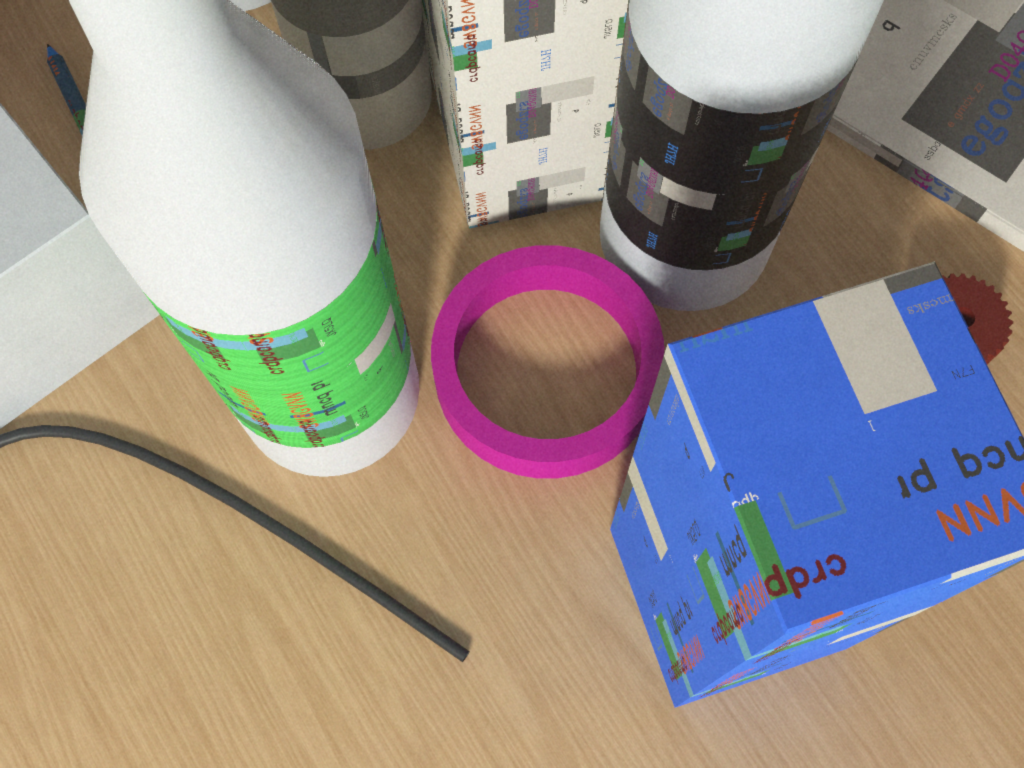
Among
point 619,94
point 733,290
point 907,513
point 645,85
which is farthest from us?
point 733,290

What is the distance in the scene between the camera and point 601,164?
0.484 meters

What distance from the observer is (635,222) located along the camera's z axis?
446 mm

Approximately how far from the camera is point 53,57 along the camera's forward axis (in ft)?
1.754

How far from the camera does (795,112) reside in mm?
358

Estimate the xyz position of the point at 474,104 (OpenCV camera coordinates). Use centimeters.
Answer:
(-1.4, -10.3, 42.2)

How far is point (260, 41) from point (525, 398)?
0.775 feet

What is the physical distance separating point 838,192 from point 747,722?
236 millimetres

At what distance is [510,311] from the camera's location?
496 millimetres

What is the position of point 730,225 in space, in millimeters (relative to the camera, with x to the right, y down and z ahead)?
(81, -58, 423)

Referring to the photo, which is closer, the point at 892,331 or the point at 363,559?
the point at 892,331

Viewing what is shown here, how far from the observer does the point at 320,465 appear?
1.497 ft

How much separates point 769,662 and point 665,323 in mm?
183

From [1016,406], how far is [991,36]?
178mm

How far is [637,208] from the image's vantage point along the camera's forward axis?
1.432 feet

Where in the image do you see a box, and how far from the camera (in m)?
[816, 482], 0.264 m

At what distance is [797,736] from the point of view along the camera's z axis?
1.424 feet

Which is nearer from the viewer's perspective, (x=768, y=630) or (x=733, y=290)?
(x=768, y=630)
